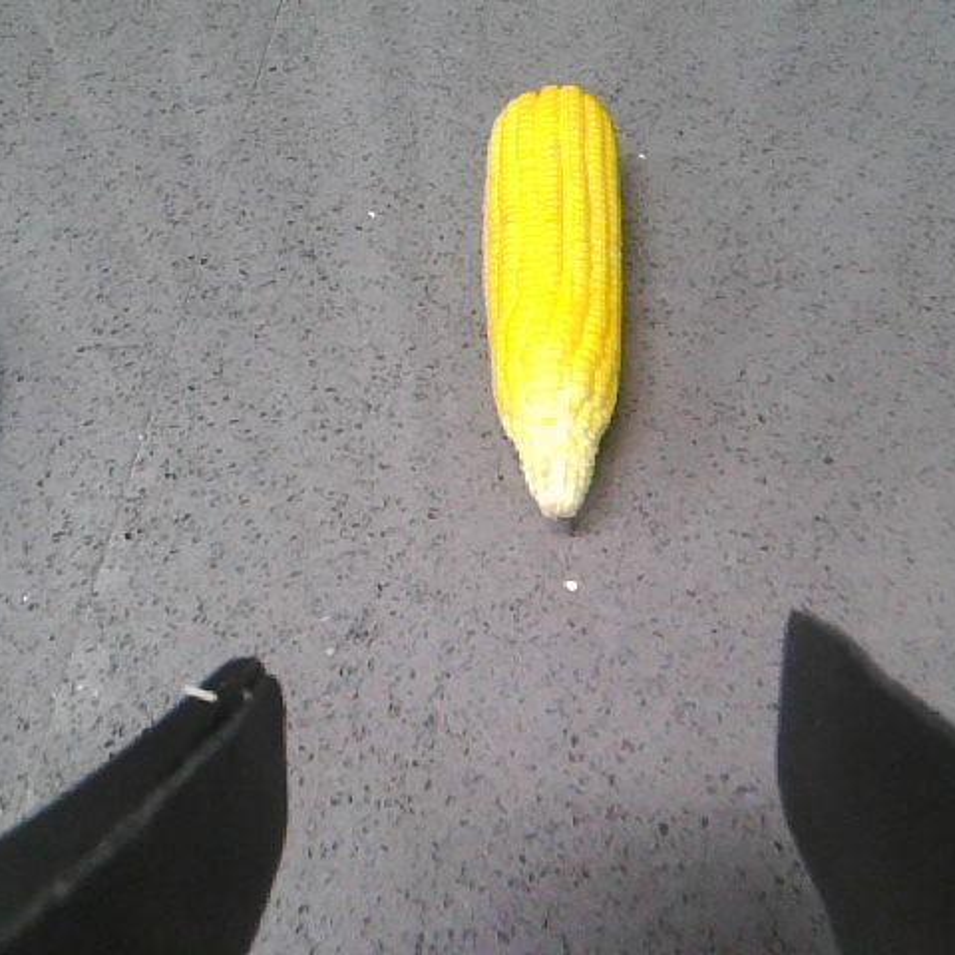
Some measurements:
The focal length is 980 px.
Along its own axes, the gripper should go toward the corn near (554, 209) by 0.3in right and 1.2in up.
